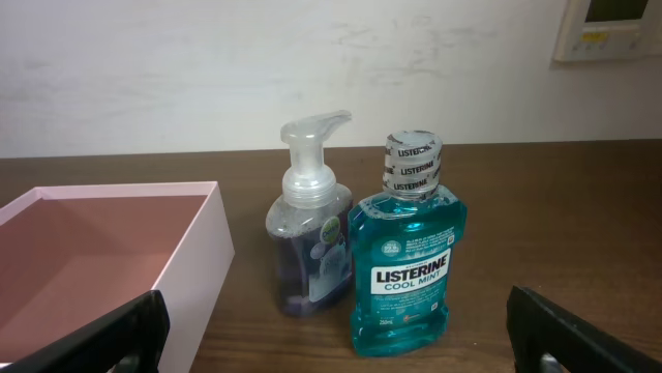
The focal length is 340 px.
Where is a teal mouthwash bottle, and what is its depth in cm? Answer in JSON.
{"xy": [405, 221], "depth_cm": 19.9}
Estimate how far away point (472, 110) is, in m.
0.584
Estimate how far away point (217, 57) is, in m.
0.557
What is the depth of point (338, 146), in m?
0.629
